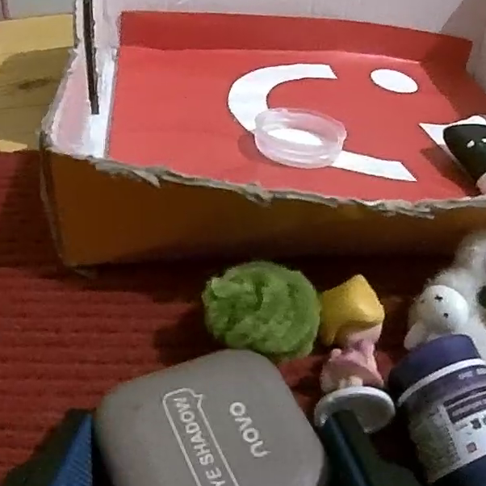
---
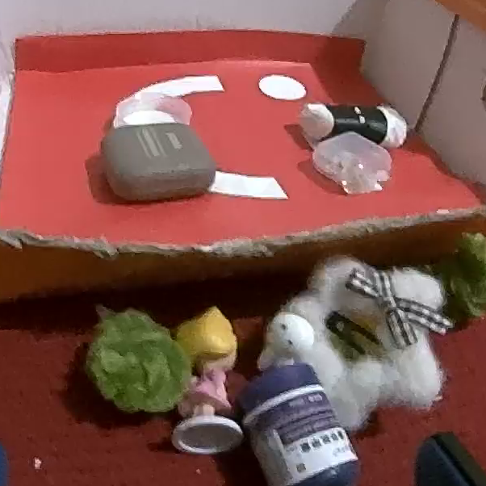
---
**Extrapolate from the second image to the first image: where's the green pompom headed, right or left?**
right

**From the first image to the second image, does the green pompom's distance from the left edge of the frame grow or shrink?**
shrink

